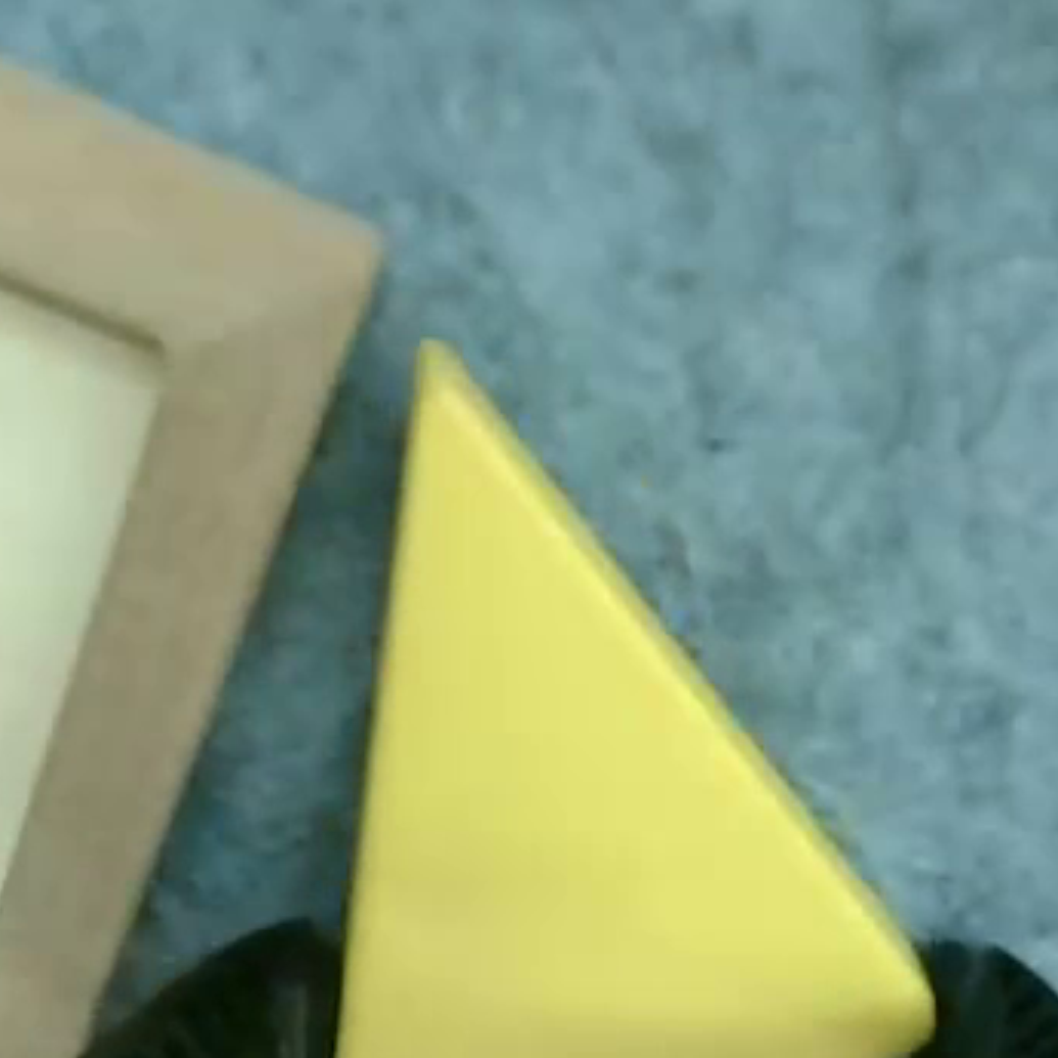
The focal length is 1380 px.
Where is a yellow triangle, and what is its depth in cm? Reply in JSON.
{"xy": [624, 961], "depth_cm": 10.2}
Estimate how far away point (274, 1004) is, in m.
0.10
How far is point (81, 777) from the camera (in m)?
0.10
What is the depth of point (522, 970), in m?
0.10
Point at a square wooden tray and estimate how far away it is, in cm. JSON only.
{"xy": [23, 210], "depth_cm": 8.1}
